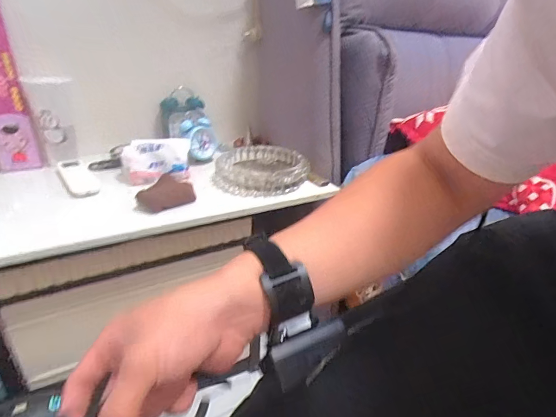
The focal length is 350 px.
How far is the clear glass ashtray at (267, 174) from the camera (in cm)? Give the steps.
Edge pixels: (214, 171), (309, 171)
Physical size ≈ 19.9 cm
Size in the image = 309 - 214 = 95 px
Depth = focal length · physical size / size in the image = 350 · 19.9 / 95 = 73.3 cm
